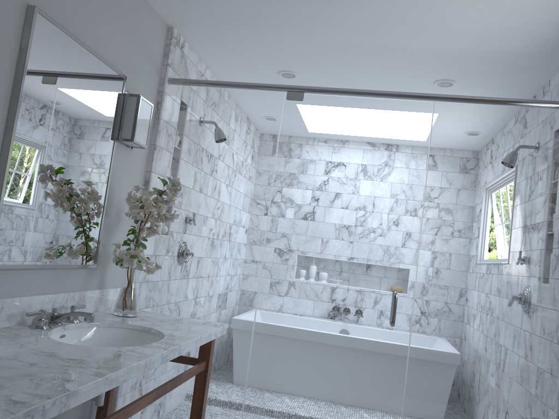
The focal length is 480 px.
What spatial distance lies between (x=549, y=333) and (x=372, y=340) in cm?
178

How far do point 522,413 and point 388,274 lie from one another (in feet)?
8.15

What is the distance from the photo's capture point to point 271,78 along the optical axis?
3.57 meters

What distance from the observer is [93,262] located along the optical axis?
7.72ft

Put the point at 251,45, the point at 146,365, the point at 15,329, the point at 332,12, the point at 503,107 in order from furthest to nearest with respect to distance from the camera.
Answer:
the point at 503,107, the point at 251,45, the point at 332,12, the point at 15,329, the point at 146,365

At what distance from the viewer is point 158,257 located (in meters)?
5.56

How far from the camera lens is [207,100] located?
7101mm

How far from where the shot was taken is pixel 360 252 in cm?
678

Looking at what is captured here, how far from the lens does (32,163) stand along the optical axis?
1866 mm

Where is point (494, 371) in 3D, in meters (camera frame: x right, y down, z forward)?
(2.31, 1.74, 5.21)

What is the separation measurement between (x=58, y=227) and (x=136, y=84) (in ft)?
3.13

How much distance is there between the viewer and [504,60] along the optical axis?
2.79 metres

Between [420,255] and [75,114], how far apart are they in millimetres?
5546

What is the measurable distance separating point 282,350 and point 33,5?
459 centimetres

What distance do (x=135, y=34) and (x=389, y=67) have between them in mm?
1561

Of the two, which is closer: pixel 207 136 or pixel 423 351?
pixel 423 351

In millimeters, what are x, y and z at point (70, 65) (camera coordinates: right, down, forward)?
(-873, -604, 2024)

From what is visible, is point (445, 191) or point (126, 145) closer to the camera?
point (126, 145)

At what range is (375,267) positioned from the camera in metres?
6.75

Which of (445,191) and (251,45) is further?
(445,191)

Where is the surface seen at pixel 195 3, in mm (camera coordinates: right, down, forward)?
(-451, -1102, 2589)

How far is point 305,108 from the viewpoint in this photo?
7671 mm

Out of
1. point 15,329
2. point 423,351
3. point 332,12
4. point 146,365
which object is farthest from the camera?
point 423,351
